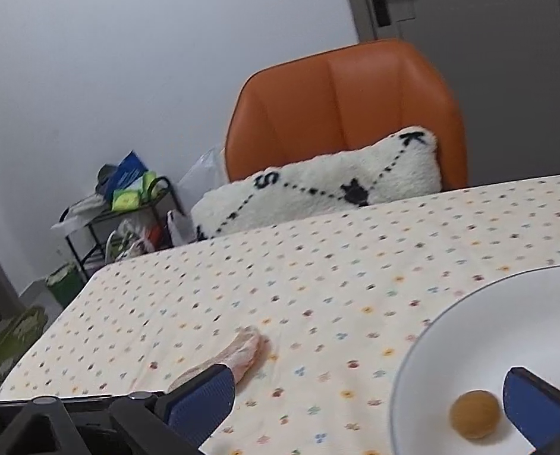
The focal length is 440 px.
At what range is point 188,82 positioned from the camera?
189.8 cm

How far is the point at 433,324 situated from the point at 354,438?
8.1 cm

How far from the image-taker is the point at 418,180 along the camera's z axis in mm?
776

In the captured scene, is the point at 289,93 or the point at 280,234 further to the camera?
the point at 289,93

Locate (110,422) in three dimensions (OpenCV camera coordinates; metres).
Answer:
(-0.037, 0.039, 0.082)

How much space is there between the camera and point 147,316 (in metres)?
0.442

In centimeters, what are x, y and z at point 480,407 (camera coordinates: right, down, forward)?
(9.7, 8.9, 18.9)

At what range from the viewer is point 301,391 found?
279 millimetres

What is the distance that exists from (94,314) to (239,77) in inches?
60.68

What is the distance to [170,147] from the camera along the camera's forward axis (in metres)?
2.055

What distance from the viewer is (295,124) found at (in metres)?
0.907

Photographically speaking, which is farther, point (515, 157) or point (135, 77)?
point (135, 77)

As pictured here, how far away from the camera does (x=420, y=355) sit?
0.736 feet

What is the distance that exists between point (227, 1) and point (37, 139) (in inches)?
51.73

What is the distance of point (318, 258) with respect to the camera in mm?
433

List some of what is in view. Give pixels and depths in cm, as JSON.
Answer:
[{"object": "white plate", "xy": [521, 312], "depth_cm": 23.9}, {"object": "brown round fruit", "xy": [475, 413], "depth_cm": 18.8}, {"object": "pomelo segment", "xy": [243, 351], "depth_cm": 31.0}]

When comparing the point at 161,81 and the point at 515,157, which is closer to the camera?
the point at 515,157

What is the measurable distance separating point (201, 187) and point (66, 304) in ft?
3.502
